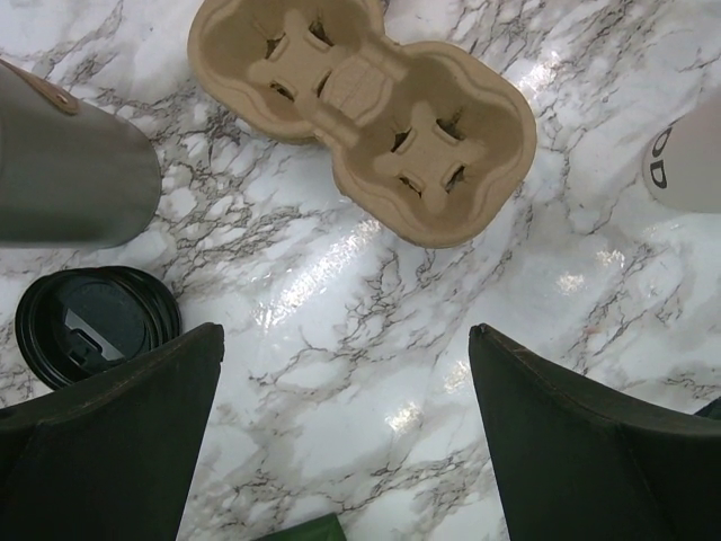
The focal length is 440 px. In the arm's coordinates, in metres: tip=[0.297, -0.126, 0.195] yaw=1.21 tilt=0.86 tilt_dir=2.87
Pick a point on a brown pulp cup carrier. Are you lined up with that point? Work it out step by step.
Brown pulp cup carrier: at (429, 134)
Going straight down, the gripper lands at: (380, 295)
Gap right in the picture ~ 0.035 m
Gap up in the picture ~ 0.109 m
Picture right, in the arm's axes = (cos(yaw), sin(yaw)) = (cos(1.21), sin(1.21)) = (0.353, 0.936)
Picture up, in the arm's axes = (-sin(yaw), cos(yaw)) = (-0.936, 0.353)
Move = gap right * picture right + gap up * picture up = 0.035 * (0.353, 0.936) + 0.109 * (-0.936, 0.353) = (-0.090, 0.071) m
New position = tip + move = (0.297, -0.126) + (-0.090, 0.071) = (0.207, -0.055) m
Distance to move = sqrt((-0.090)**2 + 0.071**2) = 0.115 m
Lined up (within 0.02 m)? 0.115 >= 0.02, so no
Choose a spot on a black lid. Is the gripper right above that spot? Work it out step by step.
Black lid: at (86, 320)
Going straight down, the gripper lands at: (380, 295)
Gap right in the picture ~ -0.201 m
Gap up in the picture ~ -0.015 m
Picture right, in the arm's axes = (cos(yaw), sin(yaw)) = (cos(1.21), sin(1.21)) = (0.353, 0.936)
Picture up, in the arm's axes = (-sin(yaw), cos(yaw)) = (-0.936, 0.353)
Move = gap right * picture right + gap up * picture up = -0.201 * (0.353, 0.936) + (-0.015) * (-0.936, 0.353) = (-0.057, -0.193) m
New position = tip + move = (0.297, -0.126) + (-0.057, -0.193) = (0.240, -0.319) m
Distance to move = sqrt((-0.057)**2 + (-0.193)**2) = 0.201 m
Lined up (within 0.02 m)? 0.201 >= 0.02, so no
